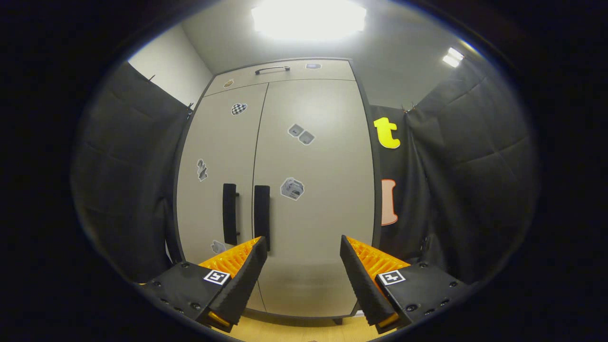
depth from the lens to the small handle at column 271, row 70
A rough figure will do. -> 390mm.
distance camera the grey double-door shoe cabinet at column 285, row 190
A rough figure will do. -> 309mm.
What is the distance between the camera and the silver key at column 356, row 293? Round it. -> Not in the image.
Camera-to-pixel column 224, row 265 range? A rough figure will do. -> 81mm.
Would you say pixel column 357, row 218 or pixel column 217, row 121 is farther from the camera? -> Pixel column 217, row 121.
